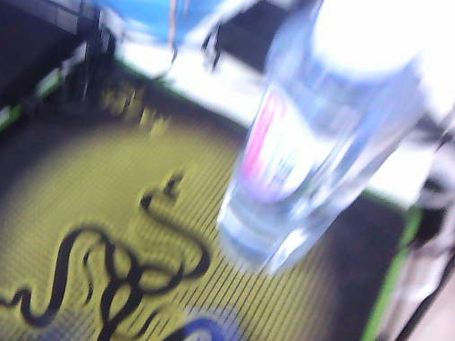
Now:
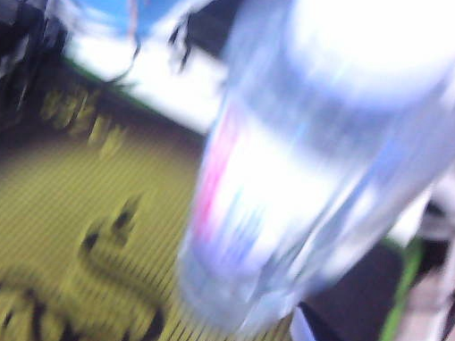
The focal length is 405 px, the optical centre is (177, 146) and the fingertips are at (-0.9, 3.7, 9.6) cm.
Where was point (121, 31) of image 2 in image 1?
[161, 39]
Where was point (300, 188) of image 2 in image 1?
[319, 141]
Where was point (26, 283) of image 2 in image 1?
[99, 230]
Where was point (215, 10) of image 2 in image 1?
[243, 22]
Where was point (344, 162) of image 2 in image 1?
[344, 123]
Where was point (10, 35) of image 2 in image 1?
[72, 42]
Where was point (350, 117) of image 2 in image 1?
[349, 93]
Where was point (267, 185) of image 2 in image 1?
[297, 139]
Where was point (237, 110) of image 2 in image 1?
[277, 94]
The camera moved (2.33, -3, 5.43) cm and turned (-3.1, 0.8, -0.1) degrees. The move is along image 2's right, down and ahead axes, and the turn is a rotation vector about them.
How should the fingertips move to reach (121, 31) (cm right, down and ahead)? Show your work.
Match in image 1: (161, 39)
Lens distortion: small
Without the rotation = (161, 39) rotated by (3.1, -0.8, 0.1) degrees = (155, 15)
Parallax in x = 155 − 121 = 34 px
Pixels from centre = 155 − 177 = -22 px
Depth = (focal length × move right − pixels from centre × move ahead) ÷ parallax = (405 × 2.33 − (-22) × 5.43) ÷ 34 = (943.65 − (-119.46)) ÷ 34 = 1063.11 ÷ 34 = 31.3 cm
Right of the camera = (x − centre x) × depth ÷ focal length = (121 − 177) × 31.3 ÷ 405 = -4.3 cm
Down from the camera = (y − centre y) × depth ÷ focal length = (31 − 146) × 31.3 ÷ 405 = -8.9 cm
From the fingertips = (right, down, depth) − fingertips = (-4.3, -8.9, 31.3) − (-0.9, 3.7, 9.6) = (-3.4, -12.6, 21.7) cm
Would the fingertips close on that exact spot? no
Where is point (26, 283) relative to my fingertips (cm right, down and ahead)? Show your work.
Match in image 1: (99, 230)
Lens distortion: small
Without the rotation = (99, 230) rotated by (3.1, -0.8, 0.1) degrees = (94, 207)
Parallax in y = 207 − 283 = -76 px
Pixels from centre = 207 − 146 = 61 px
Depth = (focal length × move down − pixels from centre × move ahead) ÷ parallax = (405 × (-3) − 61 × 5.43) ÷ (-76) = (-1215 − 331.23) ÷ (-76) = -1546.23 ÷ (-76) = 20.3 cm
Right of the camera = (x − centre x) × depth ÷ focal length = (26 − 177) × 20.3 ÷ 405 = -7.6 cm
Down from the camera = (y − centre y) × depth ÷ focal length = (283 − 146) × 20.3 ÷ 405 = 6.9 cm
From the fingertips = (right, down, depth) − fingertips = (-7.6, 6.9, 20.3) − (-0.9, 3.7, 9.6) = (-6.7, 3.2, 10.7) cm
Would the fingertips close on that exact spot? no
